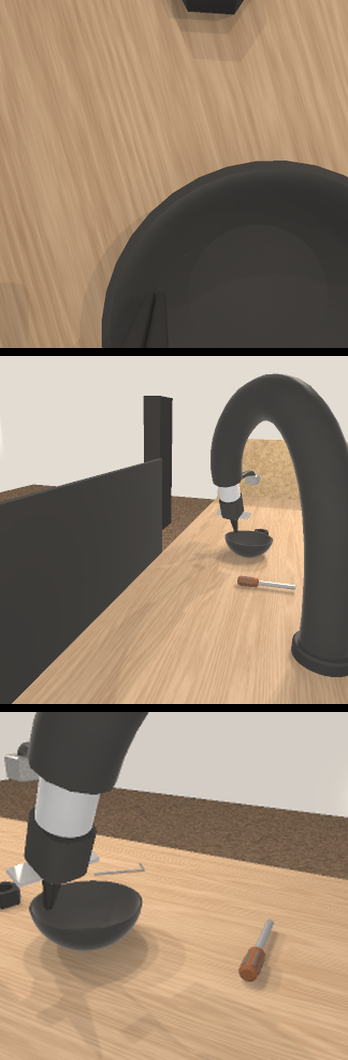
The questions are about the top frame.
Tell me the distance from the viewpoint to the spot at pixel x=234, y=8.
About 16.3 centimeters
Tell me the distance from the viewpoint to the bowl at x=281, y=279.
About 16.3 centimeters
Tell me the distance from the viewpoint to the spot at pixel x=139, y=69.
About 17.3 centimeters
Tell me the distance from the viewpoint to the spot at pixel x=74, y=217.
About 17.6 centimeters
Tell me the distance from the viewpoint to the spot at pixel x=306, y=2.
About 16.6 centimeters
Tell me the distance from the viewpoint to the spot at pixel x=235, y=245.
About 16.5 centimeters
